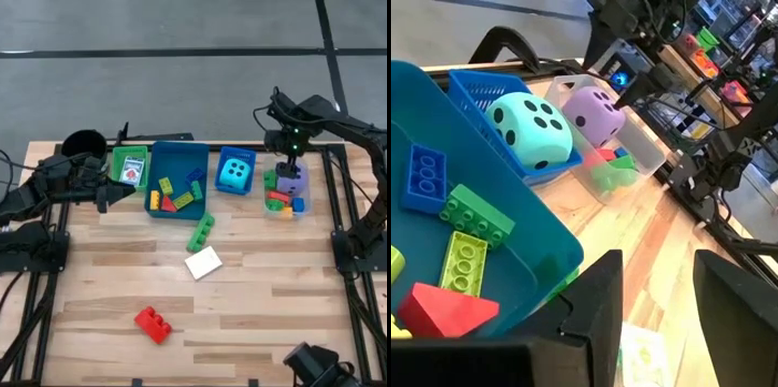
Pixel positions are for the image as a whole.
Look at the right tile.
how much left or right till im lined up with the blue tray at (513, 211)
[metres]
0.127 m to the left
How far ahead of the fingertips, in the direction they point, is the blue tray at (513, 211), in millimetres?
235 mm
